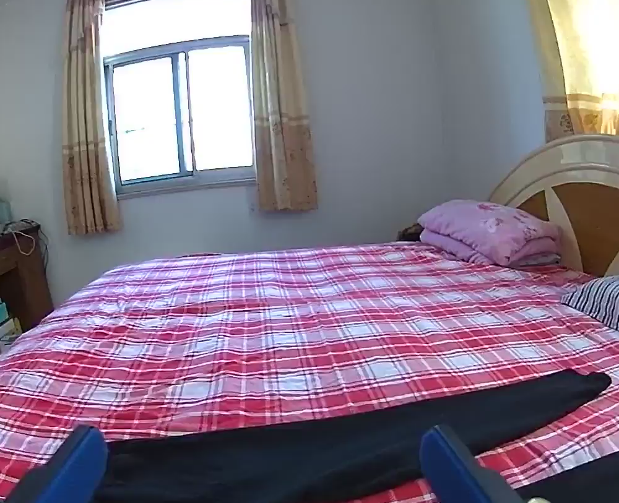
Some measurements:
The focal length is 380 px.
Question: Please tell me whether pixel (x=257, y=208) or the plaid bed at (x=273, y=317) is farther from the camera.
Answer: Pixel (x=257, y=208) is the more distant one.

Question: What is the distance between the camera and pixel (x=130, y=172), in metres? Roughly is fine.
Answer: 2.36 metres.

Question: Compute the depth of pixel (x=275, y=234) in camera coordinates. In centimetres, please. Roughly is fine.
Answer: About 247 centimetres.

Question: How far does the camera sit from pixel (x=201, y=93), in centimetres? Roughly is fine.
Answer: Maybe 233 centimetres.

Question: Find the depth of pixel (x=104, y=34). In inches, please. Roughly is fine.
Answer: 84 inches, roughly.

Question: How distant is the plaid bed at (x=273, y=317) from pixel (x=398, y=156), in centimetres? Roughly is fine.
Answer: Estimated: 191 centimetres.

